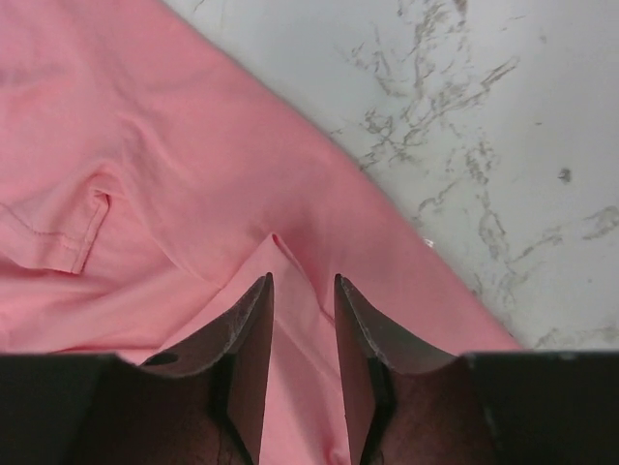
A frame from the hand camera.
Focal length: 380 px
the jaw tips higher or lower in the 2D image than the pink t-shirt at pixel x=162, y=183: Lower.
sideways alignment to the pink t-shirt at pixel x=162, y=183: 0.077 metres to the left.
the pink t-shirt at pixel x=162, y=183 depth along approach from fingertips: 0.073 metres.
